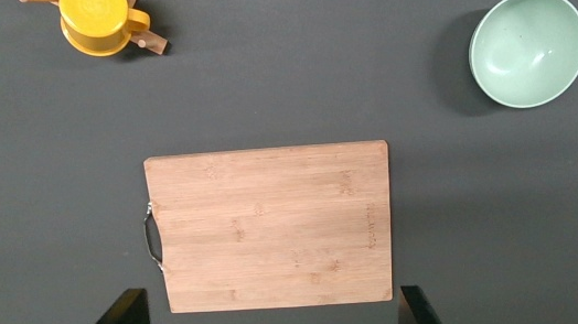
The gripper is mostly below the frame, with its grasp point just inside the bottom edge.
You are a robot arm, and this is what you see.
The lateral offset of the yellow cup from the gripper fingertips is 8.1 in left.
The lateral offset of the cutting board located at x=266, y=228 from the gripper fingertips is 1.6 in left.
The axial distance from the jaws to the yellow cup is 11.9 in.
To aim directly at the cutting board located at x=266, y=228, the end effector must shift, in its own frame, down.
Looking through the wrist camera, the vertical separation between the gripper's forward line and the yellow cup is 6.9 in up.
